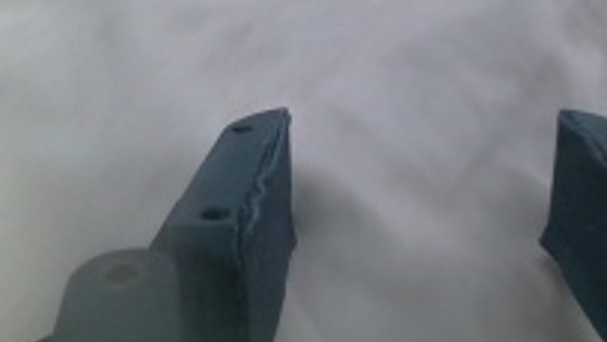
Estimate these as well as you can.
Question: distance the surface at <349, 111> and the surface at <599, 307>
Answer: 72 mm

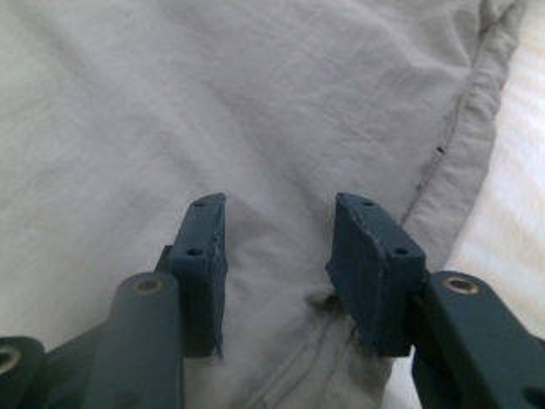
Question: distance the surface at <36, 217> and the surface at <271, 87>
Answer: 100 mm

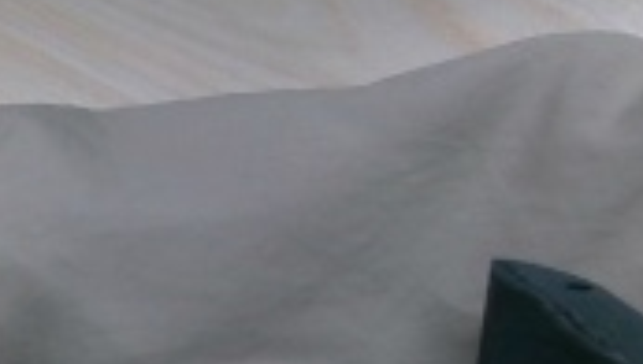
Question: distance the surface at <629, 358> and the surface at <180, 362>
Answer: 45 mm

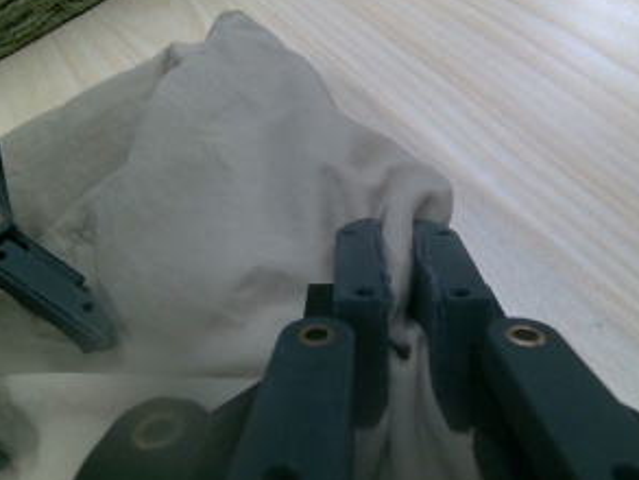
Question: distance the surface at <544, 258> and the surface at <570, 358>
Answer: 86 mm

